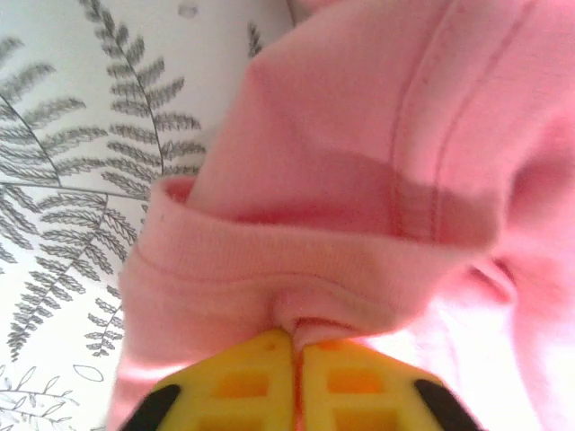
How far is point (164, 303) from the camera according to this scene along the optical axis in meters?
0.088

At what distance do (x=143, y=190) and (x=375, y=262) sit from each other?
0.204ft

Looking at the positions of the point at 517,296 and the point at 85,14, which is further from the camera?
the point at 517,296

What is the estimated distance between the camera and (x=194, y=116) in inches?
3.47

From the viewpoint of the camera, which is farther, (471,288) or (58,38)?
(471,288)

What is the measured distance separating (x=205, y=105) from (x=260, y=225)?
1.32 inches

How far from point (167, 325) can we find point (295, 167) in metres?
0.052

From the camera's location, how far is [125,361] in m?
0.100

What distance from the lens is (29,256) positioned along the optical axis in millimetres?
92

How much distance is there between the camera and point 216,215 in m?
0.086

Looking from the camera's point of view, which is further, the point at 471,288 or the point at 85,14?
the point at 471,288

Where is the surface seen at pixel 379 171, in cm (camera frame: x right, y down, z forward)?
(2.2, -1.1, 8.8)

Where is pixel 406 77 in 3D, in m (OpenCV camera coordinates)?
(0.027, -0.032, 0.081)

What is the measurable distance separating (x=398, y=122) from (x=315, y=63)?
2.4cm

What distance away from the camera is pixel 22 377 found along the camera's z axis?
0.101 meters

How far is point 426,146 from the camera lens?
8.5 cm

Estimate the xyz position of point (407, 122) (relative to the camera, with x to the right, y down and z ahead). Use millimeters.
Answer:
(28, -22, 84)

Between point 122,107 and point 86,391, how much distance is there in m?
0.084

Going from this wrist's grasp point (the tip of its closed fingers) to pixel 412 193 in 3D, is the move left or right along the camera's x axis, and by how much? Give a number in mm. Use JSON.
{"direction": "right", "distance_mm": 29}

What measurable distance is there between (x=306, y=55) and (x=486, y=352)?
104mm

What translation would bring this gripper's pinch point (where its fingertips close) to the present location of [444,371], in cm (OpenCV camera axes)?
(4.7, 1.5, 1.7)

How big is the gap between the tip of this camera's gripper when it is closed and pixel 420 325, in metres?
0.038

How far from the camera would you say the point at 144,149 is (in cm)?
8.9

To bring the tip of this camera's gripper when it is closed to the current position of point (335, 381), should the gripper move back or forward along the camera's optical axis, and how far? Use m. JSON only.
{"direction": "back", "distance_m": 0.023}

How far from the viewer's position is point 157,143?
8.9 cm
